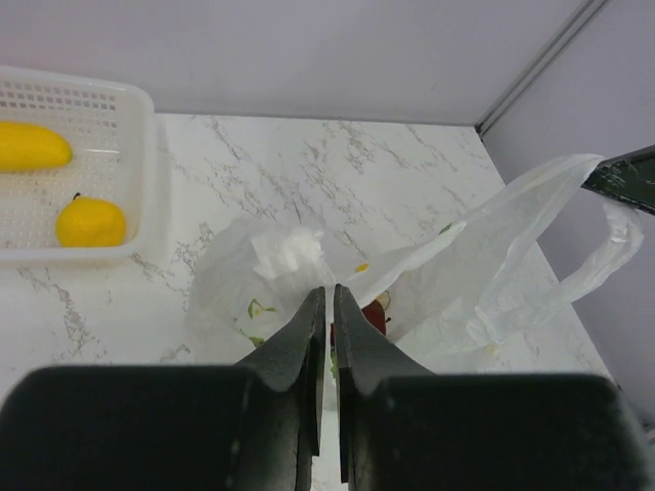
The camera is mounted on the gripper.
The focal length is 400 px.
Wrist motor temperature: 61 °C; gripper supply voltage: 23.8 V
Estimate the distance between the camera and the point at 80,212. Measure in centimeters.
46.7 cm.
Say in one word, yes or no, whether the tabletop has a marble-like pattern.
Yes
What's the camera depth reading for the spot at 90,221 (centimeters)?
46.8 cm.
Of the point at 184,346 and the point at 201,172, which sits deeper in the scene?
The point at 201,172.
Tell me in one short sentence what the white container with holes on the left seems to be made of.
It seems to be made of plastic.
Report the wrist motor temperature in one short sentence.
The wrist motor temperature is 61 °C.
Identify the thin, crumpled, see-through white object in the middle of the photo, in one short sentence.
It is a plastic bag.
